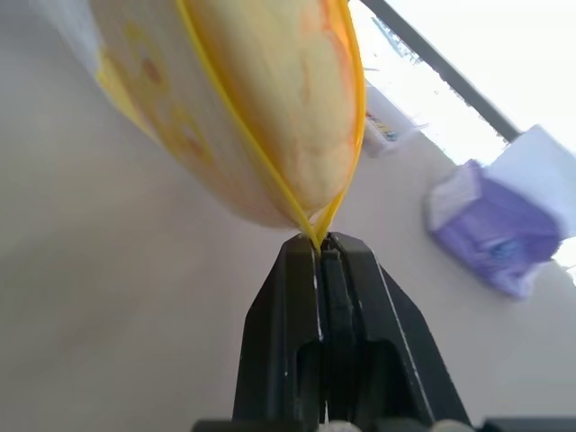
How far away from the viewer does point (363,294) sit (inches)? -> Approx. 2.6in
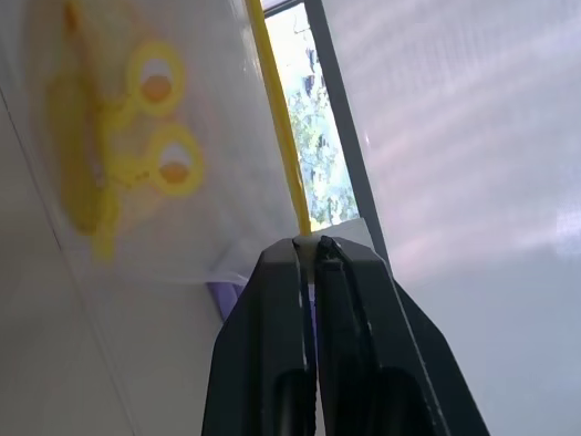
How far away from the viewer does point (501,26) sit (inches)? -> Approx. 28.6in
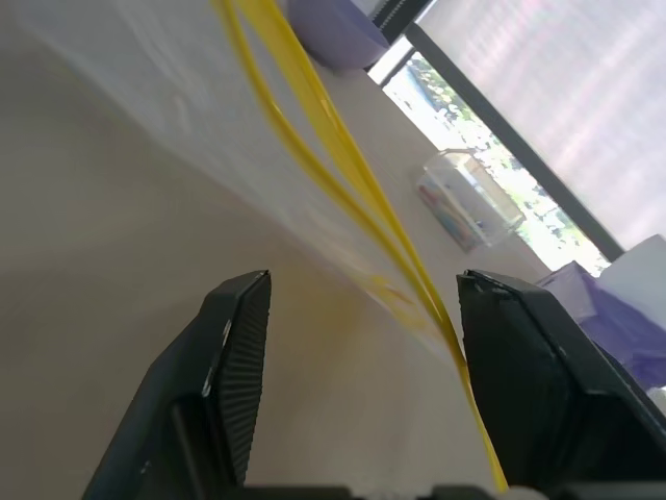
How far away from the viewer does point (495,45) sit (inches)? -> Approx. 29.0in
